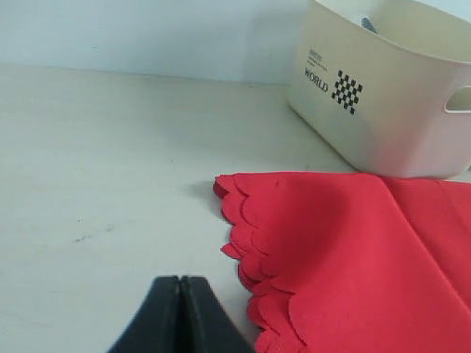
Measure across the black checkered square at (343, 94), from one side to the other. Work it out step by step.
Physical size ≈ 3.3 cm
Edge pixels: (338, 103), (355, 80)
Size in the image = √((355 - 338)² + (103 - 80)²) = 29 px
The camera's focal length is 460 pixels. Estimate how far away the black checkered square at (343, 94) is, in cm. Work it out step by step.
Distance = focal length × physical size / size in the image = 460 × 3.3 / 29 = 52.3 cm
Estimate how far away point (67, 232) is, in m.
0.383
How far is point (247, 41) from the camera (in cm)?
65.5
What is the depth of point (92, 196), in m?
0.425
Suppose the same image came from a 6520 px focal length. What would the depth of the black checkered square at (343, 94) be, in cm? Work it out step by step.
Distance = focal length × physical size / size in the image = 6520 × 3.3 / 29 = 741.9 cm
